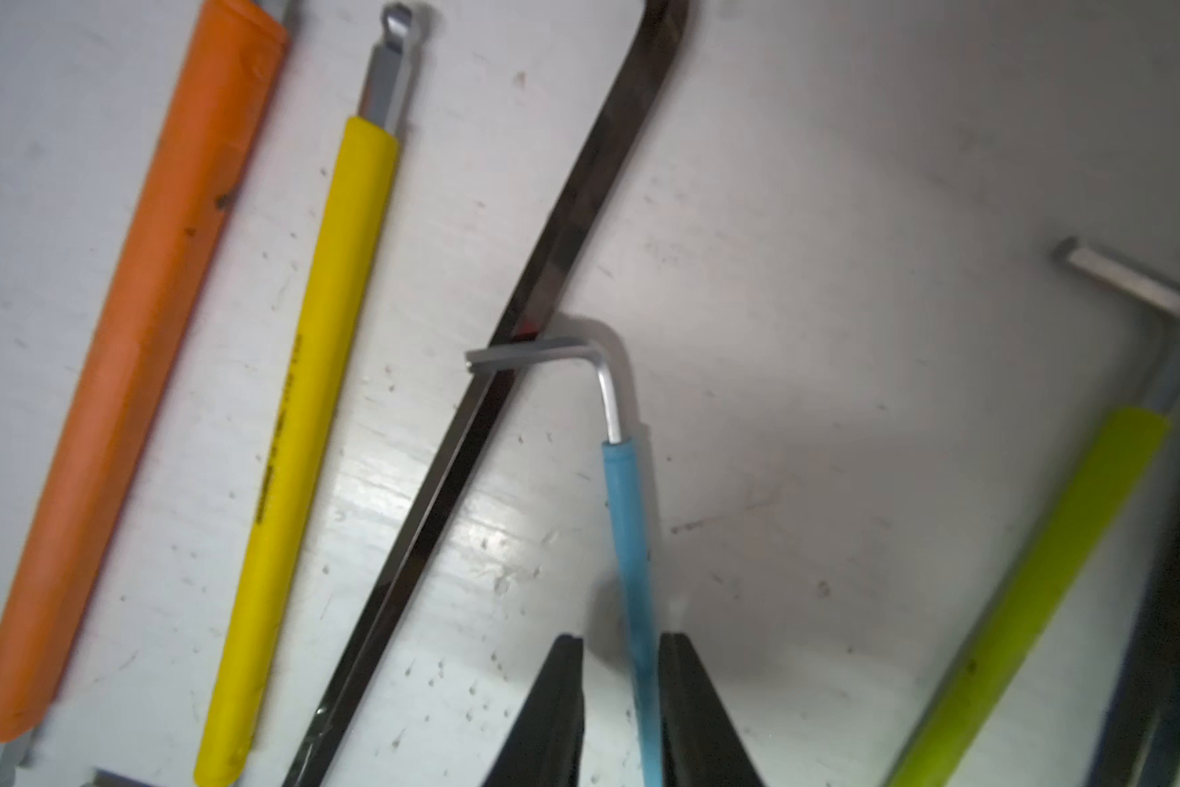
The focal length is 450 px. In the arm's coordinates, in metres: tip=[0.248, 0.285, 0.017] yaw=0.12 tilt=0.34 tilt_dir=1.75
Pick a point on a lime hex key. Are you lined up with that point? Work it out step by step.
Lime hex key: at (370, 141)
Going straight down, the gripper lands at: (616, 634)
Gap right in the image ≈ -0.045 m
Gap up in the image ≈ 0.095 m
Image right, in the arm's axes = (cos(yaw), sin(yaw)) = (cos(0.12), sin(0.12)) = (0.993, 0.120)
Image up, in the arm's axes = (-sin(yaw), cos(yaw)) = (-0.120, 0.993)
Move = gap right × image right + gap up × image up = -0.045 × (0.993, 0.120) + 0.095 × (-0.120, 0.993) = (-0.056, 0.089) m
Goal = tip + move = (0.248, 0.285) + (-0.056, 0.089) = (0.192, 0.374) m
Length of the move = √((-0.056)² + 0.089²) = 0.105 m
Lined up (within 0.02 m)? 0.105 ≥ 0.02, so no
